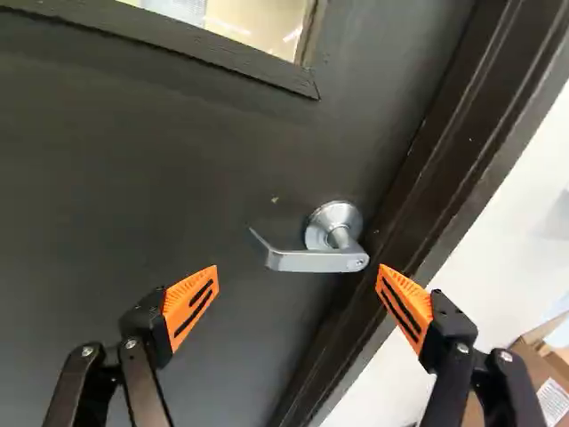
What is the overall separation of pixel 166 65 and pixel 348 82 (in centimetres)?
15.9

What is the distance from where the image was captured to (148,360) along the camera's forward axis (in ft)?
0.314

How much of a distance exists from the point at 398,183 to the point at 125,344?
296mm

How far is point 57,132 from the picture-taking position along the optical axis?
0.163 m

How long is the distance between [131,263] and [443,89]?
1.290 ft

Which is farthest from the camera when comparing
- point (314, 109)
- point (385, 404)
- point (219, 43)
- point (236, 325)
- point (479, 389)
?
point (385, 404)

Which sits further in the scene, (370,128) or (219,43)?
(370,128)

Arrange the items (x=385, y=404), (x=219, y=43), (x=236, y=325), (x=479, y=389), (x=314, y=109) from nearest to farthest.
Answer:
(x=479, y=389), (x=219, y=43), (x=314, y=109), (x=236, y=325), (x=385, y=404)

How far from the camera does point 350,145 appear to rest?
0.782 ft

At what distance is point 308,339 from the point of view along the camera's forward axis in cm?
42.2

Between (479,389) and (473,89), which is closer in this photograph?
(479,389)

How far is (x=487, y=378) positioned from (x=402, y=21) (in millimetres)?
275

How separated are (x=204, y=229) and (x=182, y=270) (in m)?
0.065

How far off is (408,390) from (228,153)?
0.752 metres

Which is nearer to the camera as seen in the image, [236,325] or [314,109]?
[314,109]

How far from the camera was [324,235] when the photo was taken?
0.277m

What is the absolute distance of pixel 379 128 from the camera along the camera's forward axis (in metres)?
0.237

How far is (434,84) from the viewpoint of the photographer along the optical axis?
0.227 m

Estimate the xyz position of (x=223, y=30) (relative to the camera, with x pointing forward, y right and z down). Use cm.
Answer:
(17.4, -5.7, -16.0)

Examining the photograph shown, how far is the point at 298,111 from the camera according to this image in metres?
0.206

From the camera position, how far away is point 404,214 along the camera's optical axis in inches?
10.38

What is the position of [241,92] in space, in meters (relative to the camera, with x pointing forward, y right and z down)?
(0.186, -0.045, -0.114)

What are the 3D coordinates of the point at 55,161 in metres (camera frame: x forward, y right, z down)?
(0.172, -0.199, -0.051)
